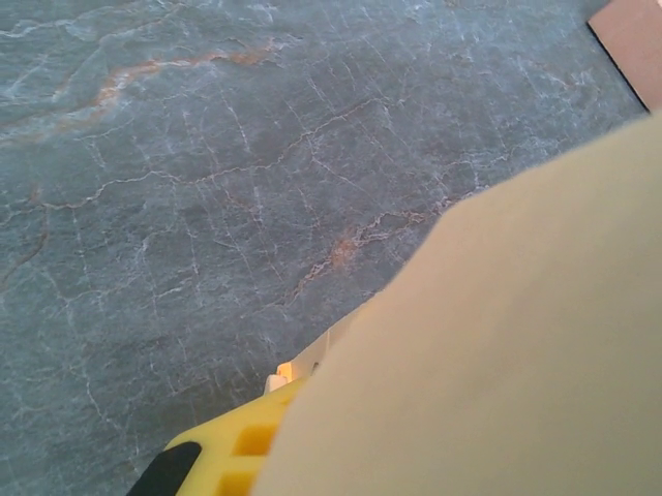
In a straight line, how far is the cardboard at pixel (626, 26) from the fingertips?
366 millimetres
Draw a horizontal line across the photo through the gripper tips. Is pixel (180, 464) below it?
yes
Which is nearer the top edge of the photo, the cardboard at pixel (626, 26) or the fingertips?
the cardboard at pixel (626, 26)
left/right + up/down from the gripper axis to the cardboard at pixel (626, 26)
219 millimetres to the right / 90 millimetres up
